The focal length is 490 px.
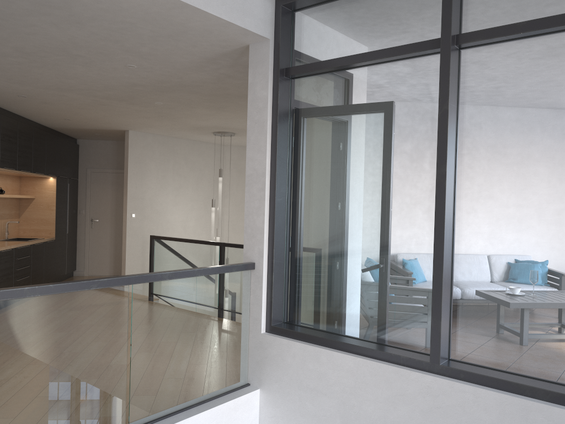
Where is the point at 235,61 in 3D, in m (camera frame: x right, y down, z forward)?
(-0.39, -1.24, 4.04)

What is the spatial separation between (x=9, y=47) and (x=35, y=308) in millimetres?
2495

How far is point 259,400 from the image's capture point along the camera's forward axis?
352cm

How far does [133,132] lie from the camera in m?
8.26

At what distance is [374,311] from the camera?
3.13 m

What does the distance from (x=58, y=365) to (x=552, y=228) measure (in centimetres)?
260

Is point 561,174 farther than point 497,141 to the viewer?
No

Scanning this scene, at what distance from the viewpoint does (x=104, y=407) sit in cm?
267

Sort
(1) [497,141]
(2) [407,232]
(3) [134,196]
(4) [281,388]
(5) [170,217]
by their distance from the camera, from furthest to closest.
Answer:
1. (5) [170,217]
2. (3) [134,196]
3. (4) [281,388]
4. (2) [407,232]
5. (1) [497,141]

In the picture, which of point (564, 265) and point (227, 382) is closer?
point (564, 265)

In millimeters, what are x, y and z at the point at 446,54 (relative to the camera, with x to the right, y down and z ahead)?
(913, -876, 2722)

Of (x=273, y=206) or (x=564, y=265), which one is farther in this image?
(x=273, y=206)

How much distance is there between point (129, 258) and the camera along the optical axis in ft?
27.2

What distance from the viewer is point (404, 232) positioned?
301 cm

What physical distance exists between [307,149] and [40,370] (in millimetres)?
2123

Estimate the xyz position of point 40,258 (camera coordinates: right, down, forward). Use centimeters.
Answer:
(-387, 75, 782)

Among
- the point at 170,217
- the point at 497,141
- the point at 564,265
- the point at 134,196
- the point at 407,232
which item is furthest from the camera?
the point at 170,217

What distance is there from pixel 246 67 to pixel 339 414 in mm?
2841

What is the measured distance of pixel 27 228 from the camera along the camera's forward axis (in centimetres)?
841

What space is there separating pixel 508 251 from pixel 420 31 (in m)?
1.39

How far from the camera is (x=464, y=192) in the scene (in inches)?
109

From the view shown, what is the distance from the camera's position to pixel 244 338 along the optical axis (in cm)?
352

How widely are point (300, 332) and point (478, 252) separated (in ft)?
4.25
